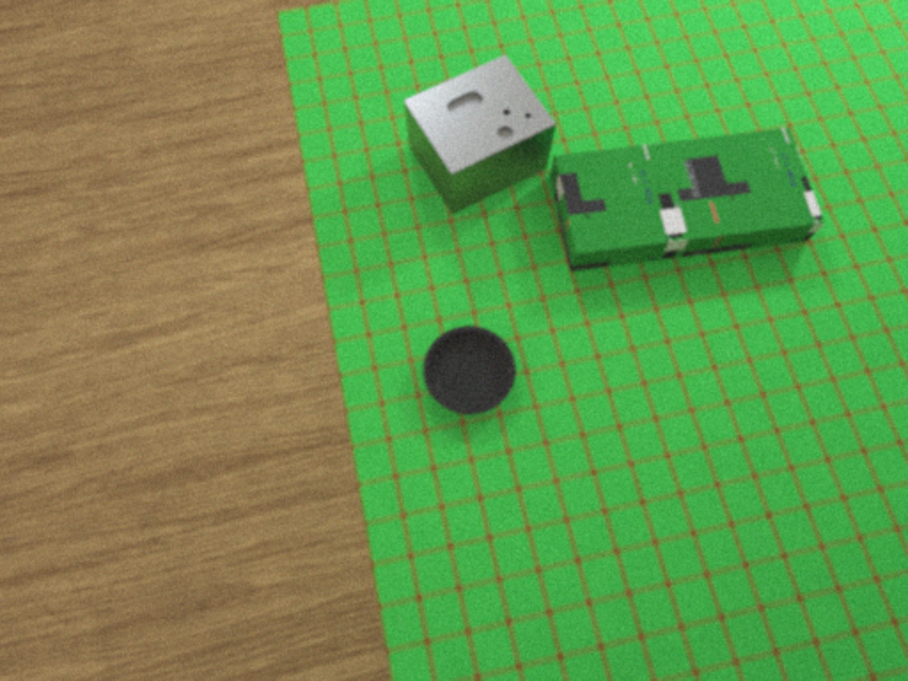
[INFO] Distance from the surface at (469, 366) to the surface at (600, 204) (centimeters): 18 cm
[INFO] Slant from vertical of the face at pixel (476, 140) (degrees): 90 deg
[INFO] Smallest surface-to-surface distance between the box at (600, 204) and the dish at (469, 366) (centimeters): 9 cm
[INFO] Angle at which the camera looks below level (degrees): 70 deg
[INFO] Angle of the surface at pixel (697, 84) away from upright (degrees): 90 deg
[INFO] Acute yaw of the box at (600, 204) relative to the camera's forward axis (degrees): 83 deg
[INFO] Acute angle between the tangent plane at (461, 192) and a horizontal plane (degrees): 90 deg
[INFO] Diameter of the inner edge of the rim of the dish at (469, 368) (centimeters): 7 cm
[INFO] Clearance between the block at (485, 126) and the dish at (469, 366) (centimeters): 11 cm
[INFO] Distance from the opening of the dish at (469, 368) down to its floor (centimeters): 1 cm
